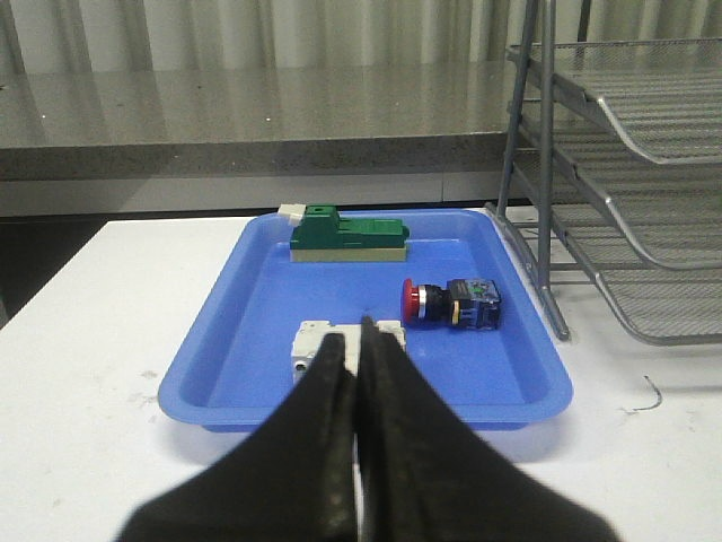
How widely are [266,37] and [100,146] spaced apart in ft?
2.154

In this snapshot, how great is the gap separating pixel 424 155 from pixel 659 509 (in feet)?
1.495

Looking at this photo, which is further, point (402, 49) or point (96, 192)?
point (402, 49)

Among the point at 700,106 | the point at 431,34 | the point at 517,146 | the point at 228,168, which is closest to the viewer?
the point at 700,106

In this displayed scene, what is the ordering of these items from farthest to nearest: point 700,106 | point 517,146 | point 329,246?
point 517,146 > point 329,246 > point 700,106

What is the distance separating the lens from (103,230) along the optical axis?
665mm

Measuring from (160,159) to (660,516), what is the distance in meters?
0.599

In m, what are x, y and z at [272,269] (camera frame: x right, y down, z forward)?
(-0.090, 0.024, 0.556)

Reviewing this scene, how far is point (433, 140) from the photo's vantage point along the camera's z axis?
65.9 cm

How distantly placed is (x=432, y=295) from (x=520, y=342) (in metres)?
0.079

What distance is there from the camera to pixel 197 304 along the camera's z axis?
50.6 centimetres

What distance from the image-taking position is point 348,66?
1224mm

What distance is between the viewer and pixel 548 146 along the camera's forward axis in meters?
0.452

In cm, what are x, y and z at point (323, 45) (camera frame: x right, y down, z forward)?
(-8.4, -43.5, 120.8)

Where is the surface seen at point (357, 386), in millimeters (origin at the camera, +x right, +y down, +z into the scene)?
(-1, 29, 114)

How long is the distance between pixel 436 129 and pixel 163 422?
46.2cm

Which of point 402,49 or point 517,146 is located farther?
point 402,49

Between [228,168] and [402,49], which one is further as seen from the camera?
[402,49]

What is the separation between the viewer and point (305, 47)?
1208 millimetres

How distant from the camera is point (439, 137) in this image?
2.160 ft

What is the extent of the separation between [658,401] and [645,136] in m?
0.183

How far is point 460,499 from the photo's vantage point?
0.062 m

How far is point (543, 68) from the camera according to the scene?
1.467 ft
